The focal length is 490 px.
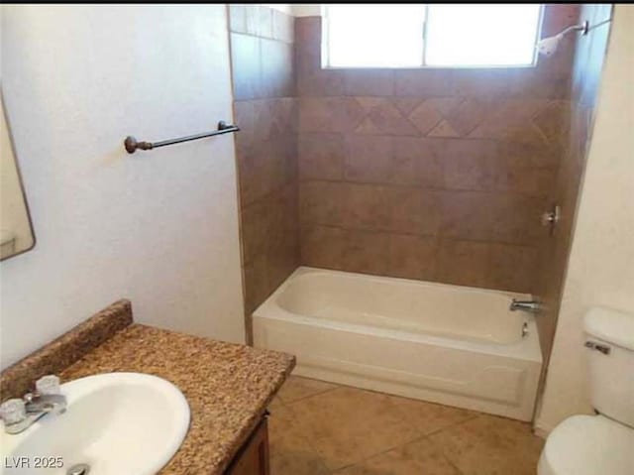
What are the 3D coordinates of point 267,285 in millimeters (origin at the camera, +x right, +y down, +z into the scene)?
(-272, 264, 2699)

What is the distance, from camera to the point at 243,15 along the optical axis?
2.10 m

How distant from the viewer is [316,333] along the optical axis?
97.9 inches

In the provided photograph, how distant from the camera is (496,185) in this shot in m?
2.62

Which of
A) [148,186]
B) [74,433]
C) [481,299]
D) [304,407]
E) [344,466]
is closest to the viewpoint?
[74,433]

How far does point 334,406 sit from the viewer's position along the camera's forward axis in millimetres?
2385

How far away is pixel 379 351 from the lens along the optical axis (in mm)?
2404

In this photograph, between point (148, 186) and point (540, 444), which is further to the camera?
point (540, 444)

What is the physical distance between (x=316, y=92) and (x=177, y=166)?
126cm

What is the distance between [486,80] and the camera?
2473mm

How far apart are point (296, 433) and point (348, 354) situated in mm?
466

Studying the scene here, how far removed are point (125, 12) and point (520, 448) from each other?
7.35ft

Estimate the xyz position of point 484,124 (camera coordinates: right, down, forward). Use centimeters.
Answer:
(88, -59, 254)

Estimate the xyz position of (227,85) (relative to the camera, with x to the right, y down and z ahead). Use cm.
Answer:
(-37, -63, 203)

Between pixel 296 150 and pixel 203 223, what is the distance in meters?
1.07

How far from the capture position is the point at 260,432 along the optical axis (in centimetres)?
126

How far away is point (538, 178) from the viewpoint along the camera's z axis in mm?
2535

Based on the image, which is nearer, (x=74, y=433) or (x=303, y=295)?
(x=74, y=433)

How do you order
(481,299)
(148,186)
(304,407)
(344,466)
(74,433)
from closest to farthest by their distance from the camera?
(74,433) → (148,186) → (344,466) → (304,407) → (481,299)

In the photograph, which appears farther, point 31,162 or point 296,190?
point 296,190

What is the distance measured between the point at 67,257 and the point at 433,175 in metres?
1.97

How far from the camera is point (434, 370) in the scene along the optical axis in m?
2.34

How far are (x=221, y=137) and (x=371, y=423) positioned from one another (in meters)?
1.46
